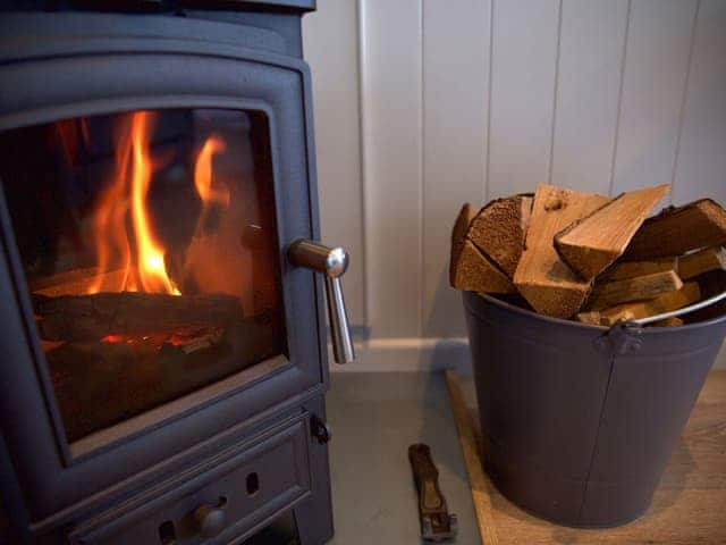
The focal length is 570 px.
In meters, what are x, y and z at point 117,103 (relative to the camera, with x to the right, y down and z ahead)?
(-0.23, -0.16, 0.54)

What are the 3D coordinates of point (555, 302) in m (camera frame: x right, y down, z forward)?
(0.26, 0.04, 0.78)

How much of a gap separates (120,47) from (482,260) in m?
0.56

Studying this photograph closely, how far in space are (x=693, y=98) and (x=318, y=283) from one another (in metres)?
0.91

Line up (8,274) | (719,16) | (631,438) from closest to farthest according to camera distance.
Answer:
1. (8,274)
2. (631,438)
3. (719,16)

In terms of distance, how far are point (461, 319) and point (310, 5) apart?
85 cm

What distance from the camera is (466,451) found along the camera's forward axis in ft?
3.49

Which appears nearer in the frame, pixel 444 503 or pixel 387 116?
pixel 444 503

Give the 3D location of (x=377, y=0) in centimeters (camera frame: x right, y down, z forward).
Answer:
(3, -53, 110)

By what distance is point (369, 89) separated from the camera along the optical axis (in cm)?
116

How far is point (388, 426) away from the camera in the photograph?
1.14 m

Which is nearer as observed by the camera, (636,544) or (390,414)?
(636,544)

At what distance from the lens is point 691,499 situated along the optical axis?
951 millimetres

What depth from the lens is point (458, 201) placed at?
48.4 inches

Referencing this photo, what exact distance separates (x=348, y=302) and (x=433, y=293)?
197 mm

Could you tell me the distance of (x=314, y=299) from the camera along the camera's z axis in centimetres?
76

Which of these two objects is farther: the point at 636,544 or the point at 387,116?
the point at 387,116

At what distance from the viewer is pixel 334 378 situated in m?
1.34

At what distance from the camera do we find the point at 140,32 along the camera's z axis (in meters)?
0.54

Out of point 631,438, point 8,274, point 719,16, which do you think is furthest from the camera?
point 719,16

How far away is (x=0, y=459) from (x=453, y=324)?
973 millimetres

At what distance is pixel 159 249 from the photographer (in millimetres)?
662

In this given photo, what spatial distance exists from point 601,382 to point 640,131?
636 mm
